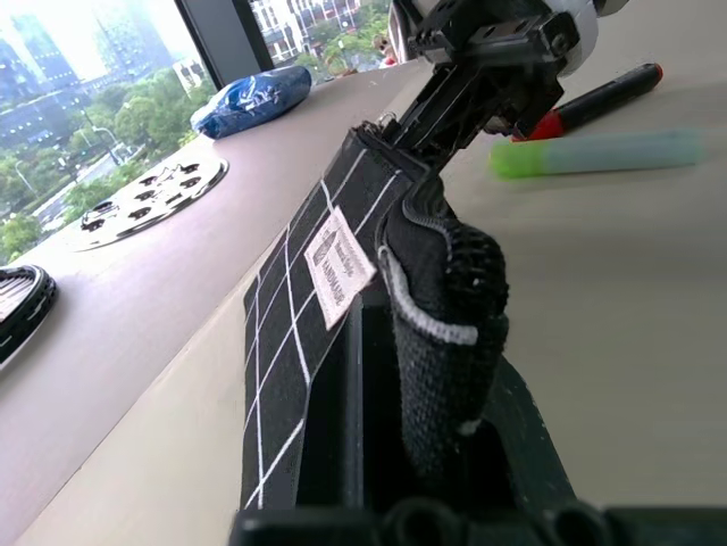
In camera coordinates, the highlighter near (602,154) has a depth of 24.7 centimetres.
In this image, the depth of the red marker near (591,102) is roughly 30.2 centimetres.
How much farther pixel (281,257) is than pixel (291,383) from the camera: 5.7 centimetres.
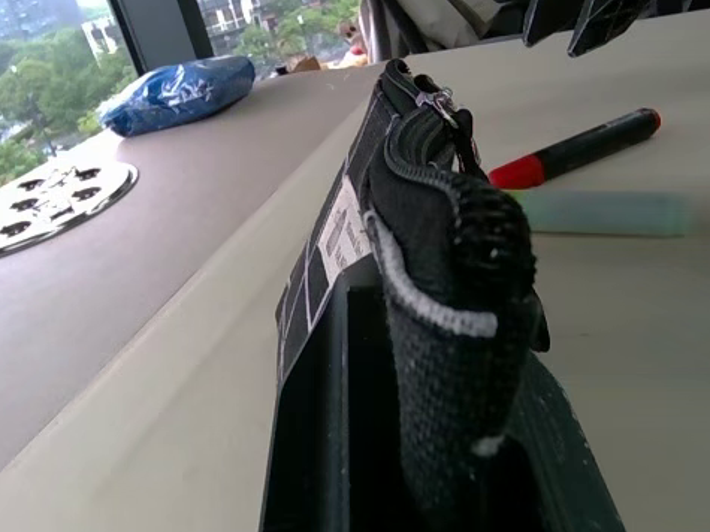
In camera coordinates, pixel (88,405) has a depth of 24.5 centimetres.
In this image, the depth of pixel (204,244) is roughly 35.9 centimetres.
How much farther pixel (440,15) is than pixel (147,87) from the camera: 17.5 centimetres.
